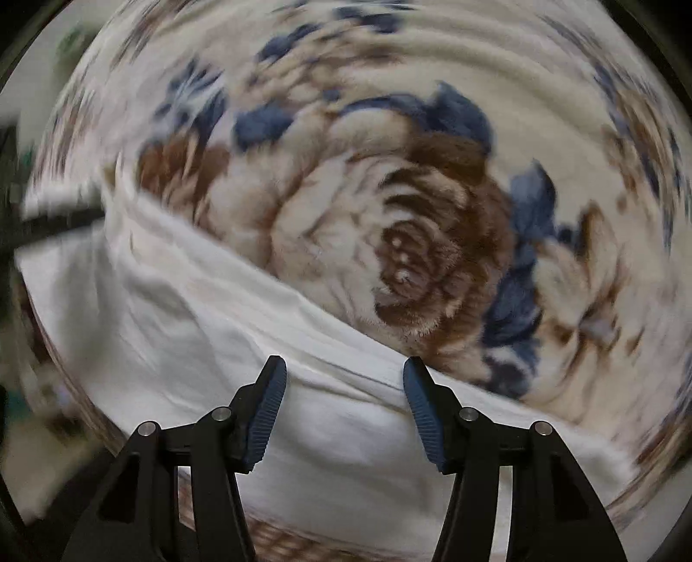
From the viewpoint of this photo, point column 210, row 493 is 1.6 inches away.
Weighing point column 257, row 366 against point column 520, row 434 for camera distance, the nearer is point column 520, row 434.
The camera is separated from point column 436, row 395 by 3.3 inches.
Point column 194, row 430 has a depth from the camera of 2.4 inches.
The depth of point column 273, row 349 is 4.6 inches.
